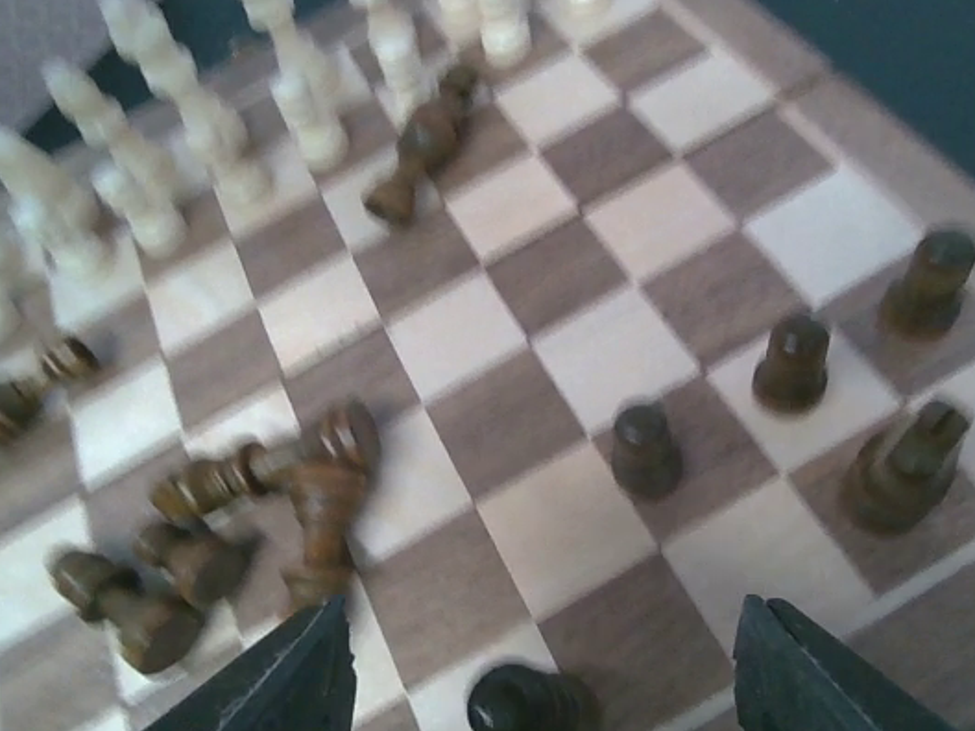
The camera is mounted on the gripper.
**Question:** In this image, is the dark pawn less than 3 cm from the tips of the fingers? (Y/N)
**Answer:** Y

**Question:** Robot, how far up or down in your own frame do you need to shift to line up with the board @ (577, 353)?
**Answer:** Up: 0.2 cm

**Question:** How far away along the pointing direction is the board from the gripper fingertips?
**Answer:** 9.2 cm

